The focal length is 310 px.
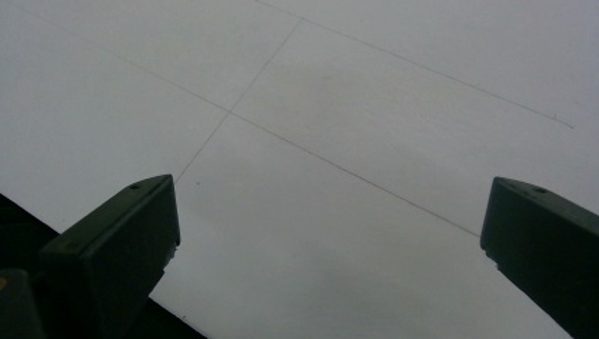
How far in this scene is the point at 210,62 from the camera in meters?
0.212

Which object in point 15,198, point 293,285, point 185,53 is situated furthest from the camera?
point 185,53

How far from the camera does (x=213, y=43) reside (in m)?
0.219

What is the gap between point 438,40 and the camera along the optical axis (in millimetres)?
216

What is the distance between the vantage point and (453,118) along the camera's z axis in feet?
0.626

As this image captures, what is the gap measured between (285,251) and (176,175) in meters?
0.077

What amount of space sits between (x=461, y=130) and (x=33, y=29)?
30.6 centimetres

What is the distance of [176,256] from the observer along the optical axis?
162 millimetres

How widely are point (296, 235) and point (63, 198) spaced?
0.442ft

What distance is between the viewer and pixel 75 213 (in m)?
0.172

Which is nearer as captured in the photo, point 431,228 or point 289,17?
point 431,228

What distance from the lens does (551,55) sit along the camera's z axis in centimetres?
20.9

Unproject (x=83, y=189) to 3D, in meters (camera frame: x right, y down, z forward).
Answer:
(-0.124, 0.012, 0.178)

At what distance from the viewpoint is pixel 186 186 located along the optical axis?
17.7cm

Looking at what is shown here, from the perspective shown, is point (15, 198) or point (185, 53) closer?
point (15, 198)

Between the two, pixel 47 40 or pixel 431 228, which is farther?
pixel 47 40

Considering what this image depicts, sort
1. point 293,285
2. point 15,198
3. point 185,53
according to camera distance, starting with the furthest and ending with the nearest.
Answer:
point 185,53 > point 15,198 > point 293,285

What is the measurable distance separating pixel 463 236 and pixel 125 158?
0.196m

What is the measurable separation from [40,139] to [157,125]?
73 mm

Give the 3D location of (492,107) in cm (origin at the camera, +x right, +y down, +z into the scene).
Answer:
(12.1, -3.8, 19.3)

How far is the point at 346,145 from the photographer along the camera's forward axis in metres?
0.185

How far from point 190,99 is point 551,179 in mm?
220

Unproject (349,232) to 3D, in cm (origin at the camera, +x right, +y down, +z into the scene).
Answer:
(2.6, 3.3, 16.5)
